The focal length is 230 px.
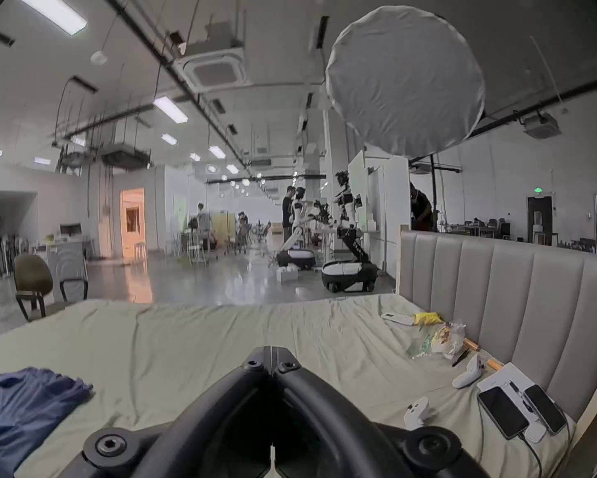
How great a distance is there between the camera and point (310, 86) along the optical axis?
6.131 meters

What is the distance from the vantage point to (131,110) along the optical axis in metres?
4.031

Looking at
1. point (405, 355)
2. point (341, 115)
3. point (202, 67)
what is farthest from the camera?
point (202, 67)

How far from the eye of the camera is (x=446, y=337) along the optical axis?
60.5 cm

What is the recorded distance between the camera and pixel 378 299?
117.0 cm

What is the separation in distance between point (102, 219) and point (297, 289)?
7163 millimetres

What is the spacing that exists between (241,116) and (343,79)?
25.588 ft

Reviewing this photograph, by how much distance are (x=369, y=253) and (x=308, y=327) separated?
3.753 meters

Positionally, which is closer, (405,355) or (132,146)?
(405,355)

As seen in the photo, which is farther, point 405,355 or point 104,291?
point 104,291

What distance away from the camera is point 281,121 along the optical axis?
26.214 ft

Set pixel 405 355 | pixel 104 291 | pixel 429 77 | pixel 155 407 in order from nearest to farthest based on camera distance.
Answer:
pixel 155 407
pixel 405 355
pixel 429 77
pixel 104 291

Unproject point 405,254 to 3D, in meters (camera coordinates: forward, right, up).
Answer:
(1.157, 0.567, -0.078)

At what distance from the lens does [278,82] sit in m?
6.096

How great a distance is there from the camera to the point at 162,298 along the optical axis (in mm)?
2800

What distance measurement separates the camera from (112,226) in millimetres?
6299

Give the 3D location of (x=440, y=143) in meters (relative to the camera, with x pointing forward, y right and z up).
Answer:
(1.076, 0.786, 0.522)

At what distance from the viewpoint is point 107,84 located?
4.090m

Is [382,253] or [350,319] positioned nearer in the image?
[350,319]

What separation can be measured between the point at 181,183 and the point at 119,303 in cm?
727.3

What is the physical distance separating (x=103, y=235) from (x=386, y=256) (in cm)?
821.3

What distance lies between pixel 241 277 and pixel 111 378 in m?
3.772

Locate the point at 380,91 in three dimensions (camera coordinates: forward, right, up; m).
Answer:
(1.034, 0.450, 0.769)
